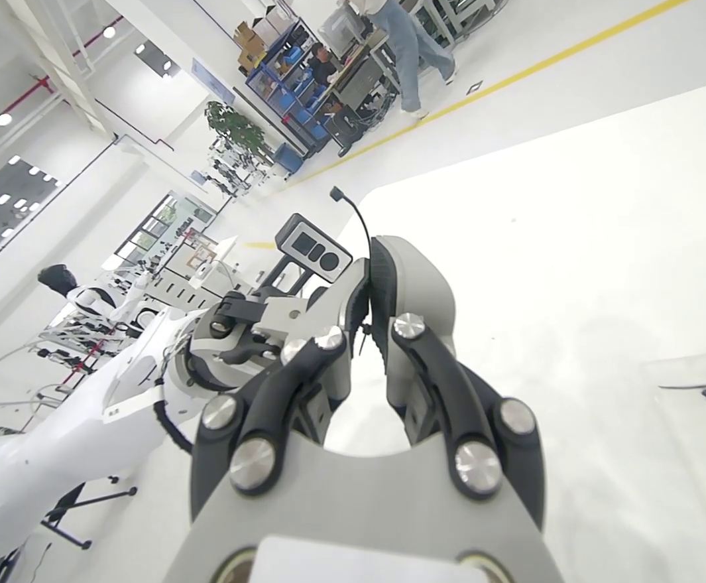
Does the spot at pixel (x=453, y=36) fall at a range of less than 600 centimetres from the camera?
yes

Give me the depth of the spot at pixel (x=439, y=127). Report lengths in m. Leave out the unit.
2.321

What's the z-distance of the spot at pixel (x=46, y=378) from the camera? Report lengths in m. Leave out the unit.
4.377

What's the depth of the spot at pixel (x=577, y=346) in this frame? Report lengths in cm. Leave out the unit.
28.0

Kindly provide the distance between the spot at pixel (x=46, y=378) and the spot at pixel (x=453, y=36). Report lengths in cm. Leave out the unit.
684.4

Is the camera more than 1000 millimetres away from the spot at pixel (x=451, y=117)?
yes

